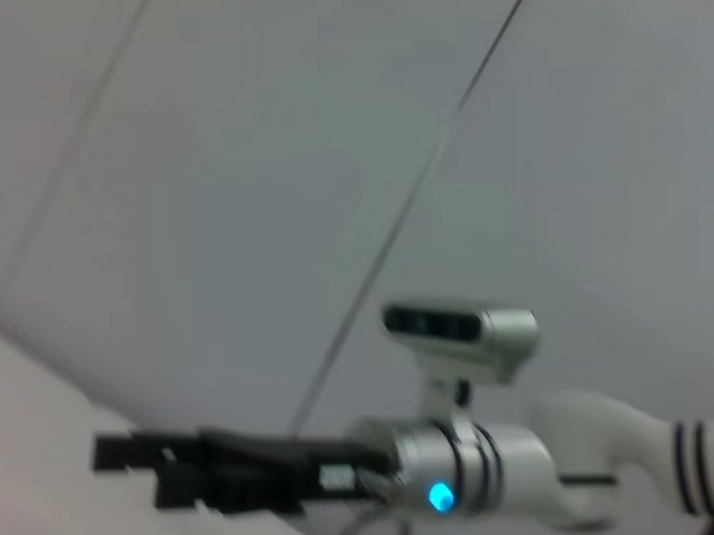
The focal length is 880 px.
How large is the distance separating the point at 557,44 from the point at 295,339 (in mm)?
408

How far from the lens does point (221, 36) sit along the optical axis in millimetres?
987

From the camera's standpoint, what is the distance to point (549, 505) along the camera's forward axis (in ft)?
1.928

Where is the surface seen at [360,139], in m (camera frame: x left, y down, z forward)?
(-0.004, -0.137, 0.945)

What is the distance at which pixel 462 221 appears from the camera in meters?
0.917

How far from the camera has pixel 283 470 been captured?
51.2cm

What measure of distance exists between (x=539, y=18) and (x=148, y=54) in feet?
1.419

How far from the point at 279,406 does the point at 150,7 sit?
18.85 inches

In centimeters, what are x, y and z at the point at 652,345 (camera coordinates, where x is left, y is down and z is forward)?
(-28.2, 7.5, 87.2)

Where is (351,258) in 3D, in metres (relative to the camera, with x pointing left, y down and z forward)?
(0.005, -0.009, 0.937)

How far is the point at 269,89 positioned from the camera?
38.22 inches

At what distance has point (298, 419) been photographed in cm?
93.5

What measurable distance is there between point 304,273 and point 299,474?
44.8 cm

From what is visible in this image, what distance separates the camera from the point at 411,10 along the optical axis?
94.4cm

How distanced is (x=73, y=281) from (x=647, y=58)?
660 millimetres

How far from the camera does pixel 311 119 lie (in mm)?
958

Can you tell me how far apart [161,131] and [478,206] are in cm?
36.6

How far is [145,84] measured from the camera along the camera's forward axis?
3.286 feet
